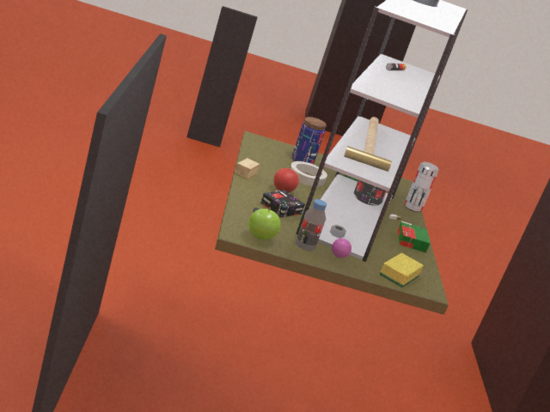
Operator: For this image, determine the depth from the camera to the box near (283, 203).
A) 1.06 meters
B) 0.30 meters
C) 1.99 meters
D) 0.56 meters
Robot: C
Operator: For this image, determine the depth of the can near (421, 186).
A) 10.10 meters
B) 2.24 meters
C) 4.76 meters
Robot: B
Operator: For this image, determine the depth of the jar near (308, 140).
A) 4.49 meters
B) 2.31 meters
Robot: B
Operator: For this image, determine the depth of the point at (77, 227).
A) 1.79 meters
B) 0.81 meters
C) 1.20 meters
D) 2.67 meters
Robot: A
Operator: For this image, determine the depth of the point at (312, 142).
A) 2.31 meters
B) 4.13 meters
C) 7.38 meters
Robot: A
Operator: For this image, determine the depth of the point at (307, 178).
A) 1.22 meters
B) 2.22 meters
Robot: B
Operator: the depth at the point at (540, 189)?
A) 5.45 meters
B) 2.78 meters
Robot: A
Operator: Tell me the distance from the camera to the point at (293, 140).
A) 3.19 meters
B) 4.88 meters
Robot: B
